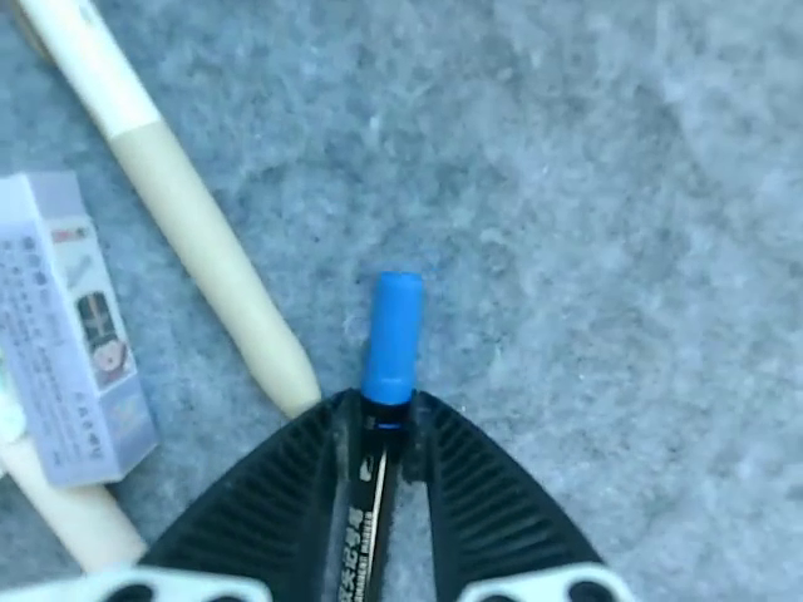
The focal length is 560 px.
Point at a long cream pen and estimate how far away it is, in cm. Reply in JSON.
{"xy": [190, 213], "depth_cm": 10.3}
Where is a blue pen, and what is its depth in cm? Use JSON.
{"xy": [392, 330], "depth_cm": 10.9}
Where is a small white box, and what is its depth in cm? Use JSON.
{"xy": [75, 345], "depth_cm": 10.3}
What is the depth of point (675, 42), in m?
0.10
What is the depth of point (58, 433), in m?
0.11
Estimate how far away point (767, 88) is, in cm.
10.3
